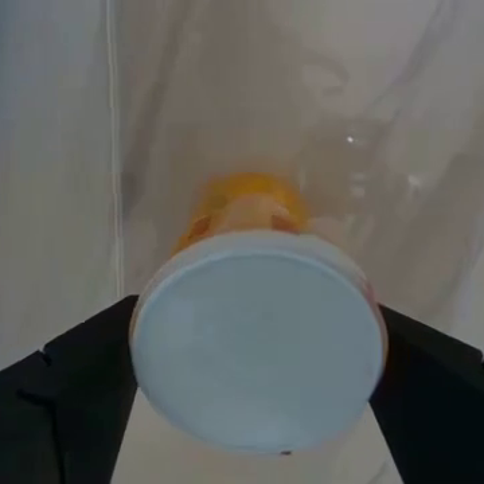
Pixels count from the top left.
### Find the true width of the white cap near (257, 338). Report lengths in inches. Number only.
1.8

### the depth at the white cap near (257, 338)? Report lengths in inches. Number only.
3.0

